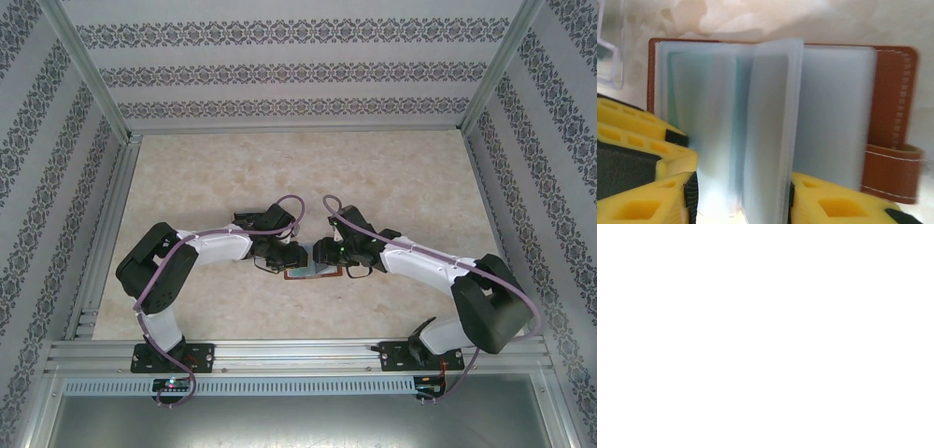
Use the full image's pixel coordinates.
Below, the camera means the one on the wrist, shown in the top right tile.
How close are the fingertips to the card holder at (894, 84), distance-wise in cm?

8.2 cm

